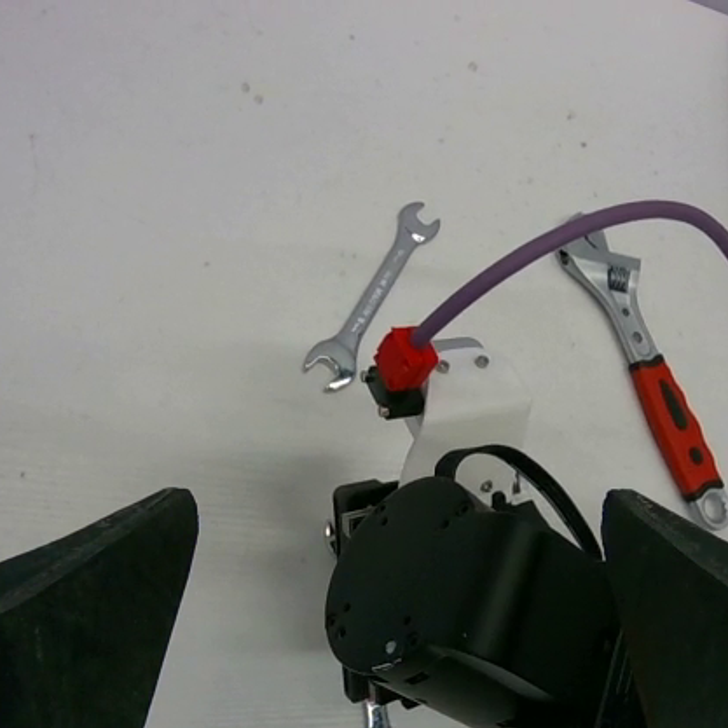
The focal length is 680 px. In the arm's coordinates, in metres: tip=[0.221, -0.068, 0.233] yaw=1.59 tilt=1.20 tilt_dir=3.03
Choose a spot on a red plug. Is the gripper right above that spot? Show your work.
Red plug: at (400, 358)
Where the gripper would land: (267, 582)
Offset right in the picture ≈ 0.029 m
Offset up in the picture ≈ 0.076 m
Picture right, in the arm's axes = (cos(yaw), sin(yaw)) = (cos(1.59), sin(1.59)) = (-0.019, 1.000)
Picture up, in the arm's axes = (-sin(yaw), cos(yaw)) = (-1.000, -0.019)
Move = offset right * picture right + offset up * picture up = 0.029 * (-0.019, 1.000) + 0.076 * (-1.000, -0.019) = (-0.077, 0.028) m
Target = tip + move = (0.221, -0.068) + (-0.077, 0.028) = (0.144, -0.040) m
Distance to move = sqrt((-0.077)^2 + 0.028^2) = 0.082 m
Lined up (within 0.02 m)? 0.082 >= 0.02, so no
